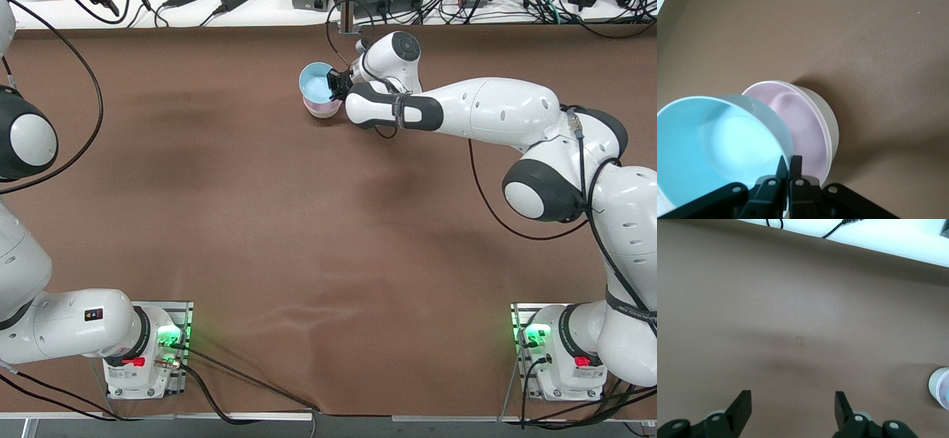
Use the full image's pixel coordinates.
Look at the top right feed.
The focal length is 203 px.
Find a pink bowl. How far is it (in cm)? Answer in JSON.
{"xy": [801, 119], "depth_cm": 23.4}
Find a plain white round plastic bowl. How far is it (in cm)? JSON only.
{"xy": [828, 119], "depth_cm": 19.4}
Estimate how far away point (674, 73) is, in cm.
38.9
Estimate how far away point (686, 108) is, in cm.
16.0
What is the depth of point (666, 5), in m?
0.38
